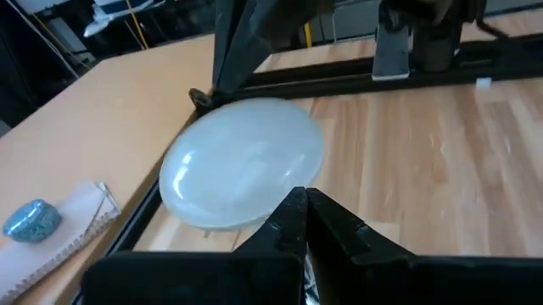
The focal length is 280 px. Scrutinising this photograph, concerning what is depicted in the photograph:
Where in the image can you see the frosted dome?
[244,163]

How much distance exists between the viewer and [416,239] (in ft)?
0.819

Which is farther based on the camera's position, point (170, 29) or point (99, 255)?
point (170, 29)

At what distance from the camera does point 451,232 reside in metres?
0.245

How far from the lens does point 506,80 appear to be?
347mm

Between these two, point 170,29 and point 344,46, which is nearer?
point 344,46

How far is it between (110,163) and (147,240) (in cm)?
24.4

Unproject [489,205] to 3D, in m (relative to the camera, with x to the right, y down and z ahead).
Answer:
(0.198, 0.046, 0.251)

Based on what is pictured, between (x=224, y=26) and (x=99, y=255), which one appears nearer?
(x=224, y=26)

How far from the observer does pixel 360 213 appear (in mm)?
285

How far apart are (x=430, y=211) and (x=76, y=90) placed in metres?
1.102

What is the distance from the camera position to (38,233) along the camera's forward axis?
0.398m

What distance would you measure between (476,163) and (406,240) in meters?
0.117

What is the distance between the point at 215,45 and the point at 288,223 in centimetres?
12.6

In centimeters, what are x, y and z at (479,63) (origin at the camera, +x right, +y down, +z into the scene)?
(27.1, -12.1, 35.8)

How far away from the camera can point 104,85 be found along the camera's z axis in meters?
0.876

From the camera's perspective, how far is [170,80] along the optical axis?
0.722m

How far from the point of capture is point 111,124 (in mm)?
641
